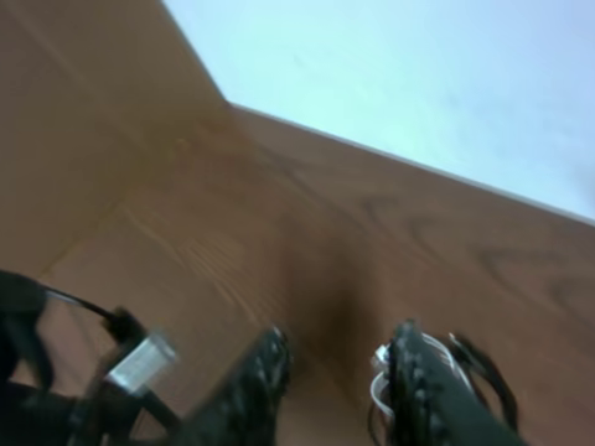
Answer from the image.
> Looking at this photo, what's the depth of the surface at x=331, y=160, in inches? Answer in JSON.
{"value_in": 28.6}
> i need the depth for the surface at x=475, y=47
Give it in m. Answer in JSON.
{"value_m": 0.401}
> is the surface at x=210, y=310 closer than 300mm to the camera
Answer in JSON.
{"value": false}
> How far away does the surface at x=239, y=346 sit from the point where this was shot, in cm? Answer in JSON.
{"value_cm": 58.1}
